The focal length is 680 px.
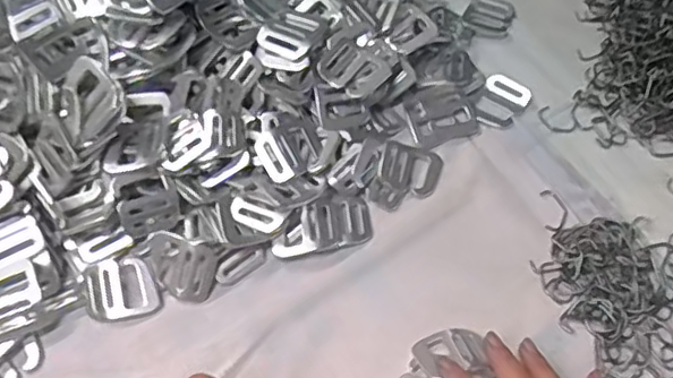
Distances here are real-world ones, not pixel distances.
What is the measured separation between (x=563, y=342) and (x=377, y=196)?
0.16 meters

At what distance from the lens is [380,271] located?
46.2cm

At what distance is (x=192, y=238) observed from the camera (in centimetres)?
46.2

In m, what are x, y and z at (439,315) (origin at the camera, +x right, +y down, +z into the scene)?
(0.069, 0.085, 0.445)

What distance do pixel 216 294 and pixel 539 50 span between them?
1.075 ft

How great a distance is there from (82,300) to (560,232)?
12.83 inches

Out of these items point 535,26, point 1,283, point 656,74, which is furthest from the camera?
point 535,26

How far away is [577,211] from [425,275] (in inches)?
4.79

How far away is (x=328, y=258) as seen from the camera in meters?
0.47

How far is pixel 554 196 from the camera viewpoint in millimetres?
479

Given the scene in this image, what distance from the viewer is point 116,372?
433 mm

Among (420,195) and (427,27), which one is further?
(427,27)

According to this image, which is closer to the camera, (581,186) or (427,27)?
(581,186)

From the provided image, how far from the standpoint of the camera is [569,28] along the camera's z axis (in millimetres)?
572

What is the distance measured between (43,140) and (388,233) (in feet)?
0.78

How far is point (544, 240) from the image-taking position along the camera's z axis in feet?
1.52

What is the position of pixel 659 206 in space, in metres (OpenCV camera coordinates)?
(0.235, 0.012, 0.472)

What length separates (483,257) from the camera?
46.1 centimetres

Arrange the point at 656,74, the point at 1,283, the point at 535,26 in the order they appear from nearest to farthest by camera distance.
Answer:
1. the point at 1,283
2. the point at 656,74
3. the point at 535,26

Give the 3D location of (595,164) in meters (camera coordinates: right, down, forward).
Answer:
(0.194, -0.019, 0.493)

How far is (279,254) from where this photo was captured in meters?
0.47

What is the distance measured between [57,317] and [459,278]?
0.27m

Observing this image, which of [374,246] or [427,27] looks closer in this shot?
[374,246]
